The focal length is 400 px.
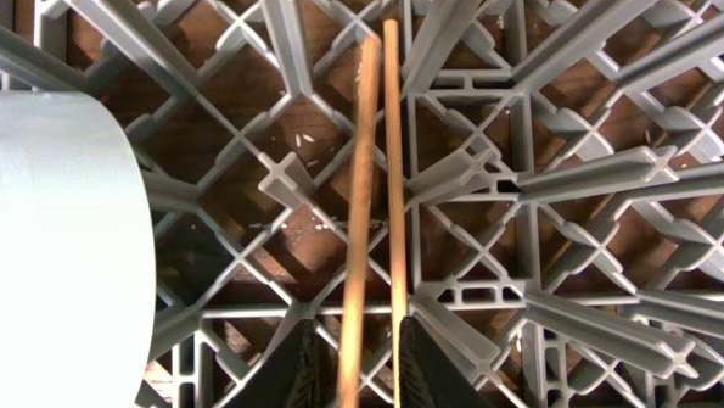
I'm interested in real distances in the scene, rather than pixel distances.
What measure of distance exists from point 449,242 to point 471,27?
10.3 cm

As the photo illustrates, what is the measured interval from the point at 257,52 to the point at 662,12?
20.1 cm

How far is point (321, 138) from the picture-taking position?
7.78 inches

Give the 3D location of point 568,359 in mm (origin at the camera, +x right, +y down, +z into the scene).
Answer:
(96, 73, 185)

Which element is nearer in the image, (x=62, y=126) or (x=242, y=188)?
(x=62, y=126)

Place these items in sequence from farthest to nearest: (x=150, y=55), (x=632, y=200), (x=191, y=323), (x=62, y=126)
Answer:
(x=632, y=200) > (x=191, y=323) > (x=150, y=55) > (x=62, y=126)

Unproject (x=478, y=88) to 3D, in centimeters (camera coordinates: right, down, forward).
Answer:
(5.7, -5.7, 19.6)

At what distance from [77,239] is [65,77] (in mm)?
115

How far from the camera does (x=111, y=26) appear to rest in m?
0.12

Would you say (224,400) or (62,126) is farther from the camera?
(224,400)

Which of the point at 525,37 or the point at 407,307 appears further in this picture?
the point at 525,37

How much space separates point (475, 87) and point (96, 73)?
180 mm

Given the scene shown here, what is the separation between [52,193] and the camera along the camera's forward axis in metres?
0.09

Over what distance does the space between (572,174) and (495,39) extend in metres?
0.09

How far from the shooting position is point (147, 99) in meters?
0.19

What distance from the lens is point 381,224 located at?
7.28 inches

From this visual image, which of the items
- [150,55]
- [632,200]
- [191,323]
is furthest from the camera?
[632,200]

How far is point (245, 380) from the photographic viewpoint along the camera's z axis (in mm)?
158

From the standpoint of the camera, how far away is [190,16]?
0.20 metres

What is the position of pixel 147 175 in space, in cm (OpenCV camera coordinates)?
(-7.8, -1.0, 14.1)

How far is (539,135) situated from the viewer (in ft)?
0.65

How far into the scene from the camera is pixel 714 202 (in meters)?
0.20

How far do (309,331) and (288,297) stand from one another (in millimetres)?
85
